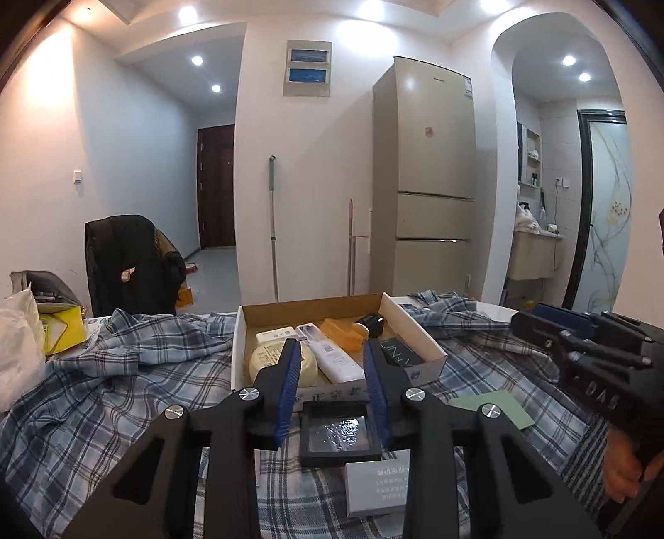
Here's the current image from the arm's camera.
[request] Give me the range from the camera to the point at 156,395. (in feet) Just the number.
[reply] 0.7
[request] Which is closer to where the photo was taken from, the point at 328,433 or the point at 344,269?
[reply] point at 328,433
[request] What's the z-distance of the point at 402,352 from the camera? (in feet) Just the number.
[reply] 1.0
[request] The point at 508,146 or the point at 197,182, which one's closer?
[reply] point at 508,146
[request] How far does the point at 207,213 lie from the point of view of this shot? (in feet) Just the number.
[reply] 12.8
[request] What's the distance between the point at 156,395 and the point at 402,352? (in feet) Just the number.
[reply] 1.0
